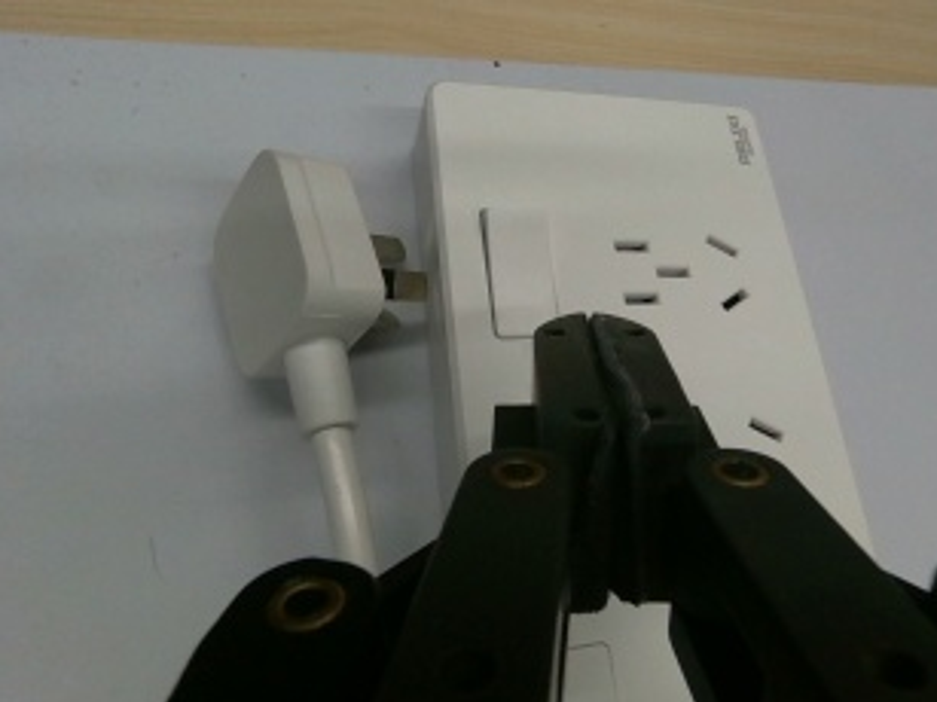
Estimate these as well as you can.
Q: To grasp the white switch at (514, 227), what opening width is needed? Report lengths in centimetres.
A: 1.3 centimetres
